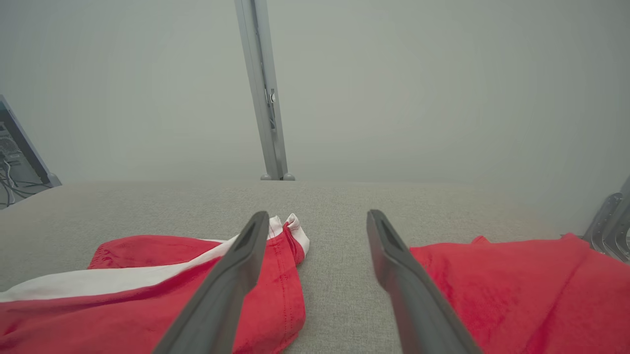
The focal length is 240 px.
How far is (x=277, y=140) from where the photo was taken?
75.3cm

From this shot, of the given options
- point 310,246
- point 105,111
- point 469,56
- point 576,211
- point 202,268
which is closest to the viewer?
point 202,268

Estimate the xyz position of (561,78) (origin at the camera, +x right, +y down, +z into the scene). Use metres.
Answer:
(0.573, -0.274, 0.532)

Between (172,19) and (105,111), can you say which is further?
(105,111)

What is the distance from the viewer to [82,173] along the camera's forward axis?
94.3 cm

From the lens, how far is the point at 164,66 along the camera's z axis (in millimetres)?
674

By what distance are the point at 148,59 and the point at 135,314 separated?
74.9cm

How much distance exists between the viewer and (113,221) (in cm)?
38.8

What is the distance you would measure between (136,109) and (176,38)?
278 millimetres

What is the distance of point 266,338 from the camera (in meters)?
0.19

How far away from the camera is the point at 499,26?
1.675 ft

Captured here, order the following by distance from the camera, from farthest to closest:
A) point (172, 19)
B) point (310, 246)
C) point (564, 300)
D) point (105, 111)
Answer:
point (105, 111) → point (172, 19) → point (310, 246) → point (564, 300)

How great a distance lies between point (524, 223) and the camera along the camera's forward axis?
349 millimetres

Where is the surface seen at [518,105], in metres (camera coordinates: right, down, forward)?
(0.501, -0.225, 0.580)

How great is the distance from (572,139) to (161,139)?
119.0cm

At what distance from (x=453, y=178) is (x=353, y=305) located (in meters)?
0.62

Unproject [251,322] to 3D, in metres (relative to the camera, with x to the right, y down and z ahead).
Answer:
(-0.050, 0.100, 0.192)

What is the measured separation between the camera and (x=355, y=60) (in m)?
0.60

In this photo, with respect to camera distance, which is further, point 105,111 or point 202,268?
point 105,111

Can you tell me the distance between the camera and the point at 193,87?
2.278 ft

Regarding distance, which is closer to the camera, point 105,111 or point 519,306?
point 519,306

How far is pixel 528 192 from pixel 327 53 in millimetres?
687

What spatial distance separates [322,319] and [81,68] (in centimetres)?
100.7
